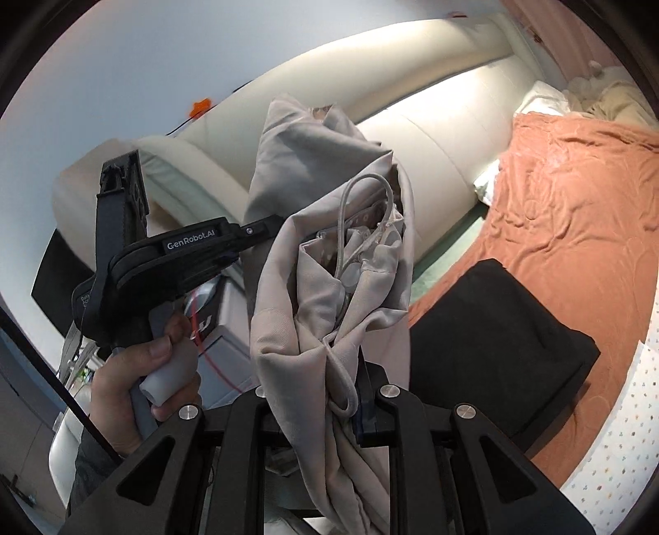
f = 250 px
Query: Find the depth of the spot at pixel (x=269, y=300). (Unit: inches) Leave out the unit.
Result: 3.1
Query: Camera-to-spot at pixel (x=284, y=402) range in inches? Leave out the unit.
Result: 2.6
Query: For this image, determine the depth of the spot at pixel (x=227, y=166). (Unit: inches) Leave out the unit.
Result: 23.4
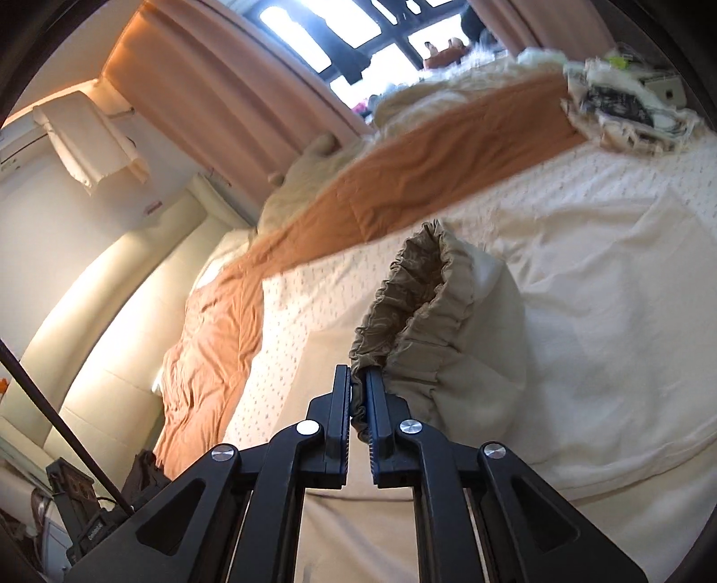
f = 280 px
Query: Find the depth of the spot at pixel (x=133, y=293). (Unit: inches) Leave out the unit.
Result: 33.1
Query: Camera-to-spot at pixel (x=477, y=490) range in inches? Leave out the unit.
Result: 2.5
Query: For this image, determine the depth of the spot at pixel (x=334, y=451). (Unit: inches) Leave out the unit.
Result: 3.0
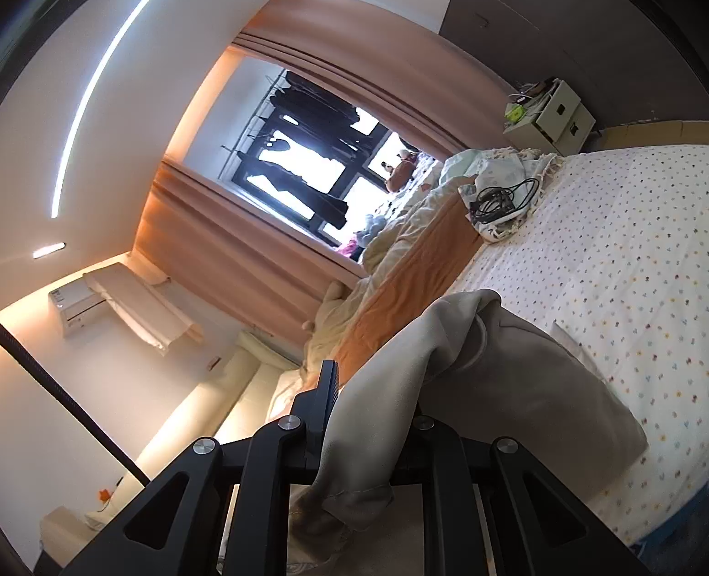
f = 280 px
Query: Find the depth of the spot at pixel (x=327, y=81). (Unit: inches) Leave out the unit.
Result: 59.5
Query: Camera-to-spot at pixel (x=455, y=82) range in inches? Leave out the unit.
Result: 52.1
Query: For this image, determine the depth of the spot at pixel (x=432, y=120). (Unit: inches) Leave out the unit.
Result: 56.7
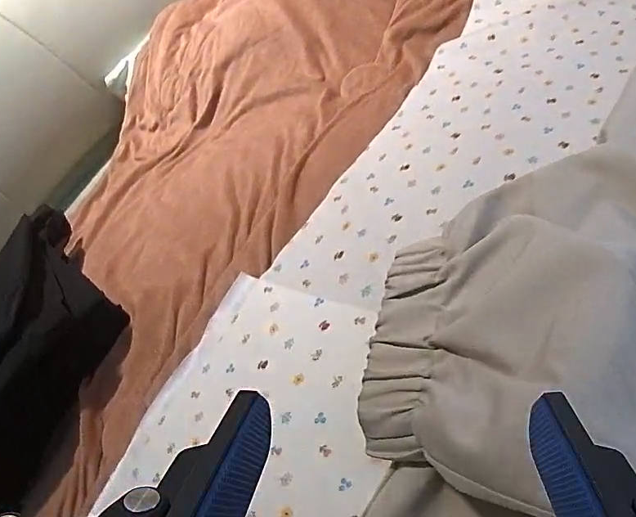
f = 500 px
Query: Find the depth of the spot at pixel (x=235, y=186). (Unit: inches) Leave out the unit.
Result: 19.7
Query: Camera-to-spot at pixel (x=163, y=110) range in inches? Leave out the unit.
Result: 23.8
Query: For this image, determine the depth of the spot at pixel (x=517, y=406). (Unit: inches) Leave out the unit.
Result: 7.3
